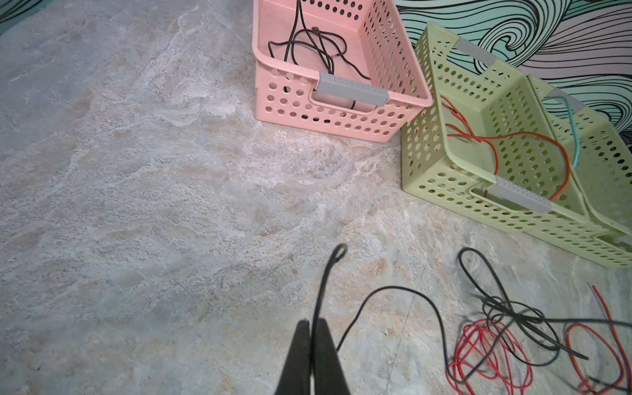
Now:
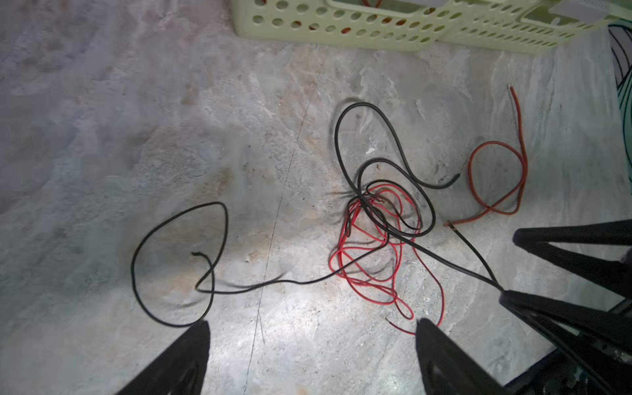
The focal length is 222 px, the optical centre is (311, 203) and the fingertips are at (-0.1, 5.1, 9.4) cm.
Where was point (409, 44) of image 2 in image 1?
[506, 227]
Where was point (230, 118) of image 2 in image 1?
[390, 230]
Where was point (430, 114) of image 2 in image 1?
[523, 280]
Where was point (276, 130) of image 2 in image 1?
[416, 248]
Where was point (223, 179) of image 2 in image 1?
[380, 265]
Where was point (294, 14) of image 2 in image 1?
[444, 191]
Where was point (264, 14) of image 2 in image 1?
[427, 186]
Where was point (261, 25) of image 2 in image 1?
[421, 190]
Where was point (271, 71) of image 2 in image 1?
[416, 213]
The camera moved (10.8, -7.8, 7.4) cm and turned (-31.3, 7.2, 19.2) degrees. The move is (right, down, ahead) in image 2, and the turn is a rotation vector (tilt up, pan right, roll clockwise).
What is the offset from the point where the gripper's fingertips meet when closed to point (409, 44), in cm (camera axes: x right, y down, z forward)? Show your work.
Match in image 1: (506, 227)
Lens distortion: small
Corrected for the turn = (506, 227) rotated by (31.3, -7.2, -19.2) degrees = (466, 35)
Disparity in x = 466 - 409 = 57 px
Pixels from centre = 466 - 311 = 155 px
Depth = (focal length * move right - pixels from centre * move ahead) / disparity = (222 * 10.8 - 155 * 7.4) / 57 = (2397.6 - 1147) / 57 = 1250.6 / 57 = 21.9 cm
Right of the camera ≈ 9.7 cm
Down from the camera ≈ -14.7 cm
From the fingertips = (right, down, depth) - fingertips = (9.7, -14.7, 21.9) - (-0.1, 5.1, 9.4) = (9.8, -19.8, 12.5) cm
Is that point where the fingertips would close? no
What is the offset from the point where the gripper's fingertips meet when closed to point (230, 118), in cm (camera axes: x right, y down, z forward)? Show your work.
Match in image 1: (390, 230)
Lens distortion: small
Corrected for the turn = (390, 230) rotated by (31.3, -7.2, -19.2) degrees = (350, 80)
Disparity in x = 350 - 230 = 120 px
Pixels from centre = 350 - 311 = 39 px
Depth = (focal length * move right - pixels from centre * move ahead) / disparity = (222 * 10.8 - 39 * 7.4) / 120 = (2397.6 - 288.6) / 120 = 2109 / 120 = 17.6 cm
Right of the camera ≈ -6.4 cm
Down from the camera ≈ -6.3 cm
From the fingertips = (right, down, depth) - fingertips = (-6.4, -6.3, 17.6) - (-0.1, 5.1, 9.4) = (-6.3, -11.4, 8.2) cm
Is that point where the fingertips would close? no
